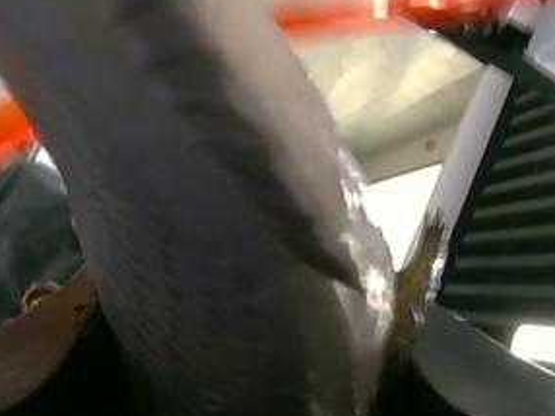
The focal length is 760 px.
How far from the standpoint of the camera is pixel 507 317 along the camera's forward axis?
10.818ft

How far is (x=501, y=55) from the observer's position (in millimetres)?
439

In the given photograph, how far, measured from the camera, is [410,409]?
8.1cm

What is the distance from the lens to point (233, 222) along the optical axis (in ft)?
0.249

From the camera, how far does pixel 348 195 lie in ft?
0.263

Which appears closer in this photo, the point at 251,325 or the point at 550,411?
the point at 550,411

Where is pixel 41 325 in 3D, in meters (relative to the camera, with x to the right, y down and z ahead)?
(-0.028, 0.014, 0.091)

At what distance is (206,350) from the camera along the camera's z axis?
0.089 meters

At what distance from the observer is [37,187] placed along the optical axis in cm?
96.4

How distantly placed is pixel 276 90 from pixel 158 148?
1.2 centimetres

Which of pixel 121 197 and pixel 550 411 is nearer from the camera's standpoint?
pixel 550 411

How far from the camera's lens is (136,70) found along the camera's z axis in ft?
0.214

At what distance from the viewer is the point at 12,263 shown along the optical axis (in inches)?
37.17

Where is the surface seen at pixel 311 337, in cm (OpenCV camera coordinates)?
(0.4, 1.4, 8.5)

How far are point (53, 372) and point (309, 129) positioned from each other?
0.035m

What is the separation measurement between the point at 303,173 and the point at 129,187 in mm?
17

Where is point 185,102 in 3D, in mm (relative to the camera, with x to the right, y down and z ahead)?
(-8, -10, 67)
